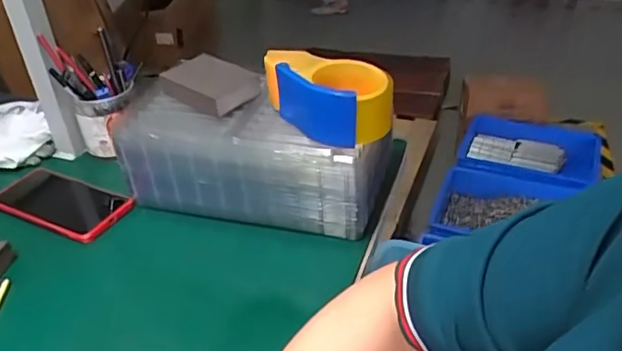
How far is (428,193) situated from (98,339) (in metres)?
1.44

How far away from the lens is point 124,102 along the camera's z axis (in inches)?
26.82

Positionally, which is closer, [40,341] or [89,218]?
[40,341]

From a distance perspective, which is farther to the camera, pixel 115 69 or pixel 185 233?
pixel 115 69

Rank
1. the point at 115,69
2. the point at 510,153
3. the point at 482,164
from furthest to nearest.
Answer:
1. the point at 510,153
2. the point at 482,164
3. the point at 115,69

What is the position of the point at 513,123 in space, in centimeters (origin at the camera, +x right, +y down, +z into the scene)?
(66.5, -17.1, 178.6)

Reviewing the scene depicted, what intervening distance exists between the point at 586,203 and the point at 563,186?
139.4 centimetres

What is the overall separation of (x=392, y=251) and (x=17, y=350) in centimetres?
59.1

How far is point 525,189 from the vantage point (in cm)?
153.4

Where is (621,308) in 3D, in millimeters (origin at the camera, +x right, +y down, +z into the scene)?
(125, 53, 219)

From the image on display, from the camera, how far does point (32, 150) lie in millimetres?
716

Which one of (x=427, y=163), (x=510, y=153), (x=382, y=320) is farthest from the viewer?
(x=427, y=163)

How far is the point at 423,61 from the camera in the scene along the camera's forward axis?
2334 mm

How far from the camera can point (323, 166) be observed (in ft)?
1.74

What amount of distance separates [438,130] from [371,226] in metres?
1.43

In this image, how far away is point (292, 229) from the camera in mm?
579

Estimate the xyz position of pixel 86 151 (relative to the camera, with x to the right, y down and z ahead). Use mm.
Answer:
(-294, -32, 711)

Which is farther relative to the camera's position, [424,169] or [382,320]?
[424,169]

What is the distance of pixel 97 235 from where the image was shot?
587 mm

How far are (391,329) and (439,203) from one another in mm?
1211

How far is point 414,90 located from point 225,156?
1676mm

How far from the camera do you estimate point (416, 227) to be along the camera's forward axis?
1.75 metres

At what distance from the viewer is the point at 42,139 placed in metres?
0.73
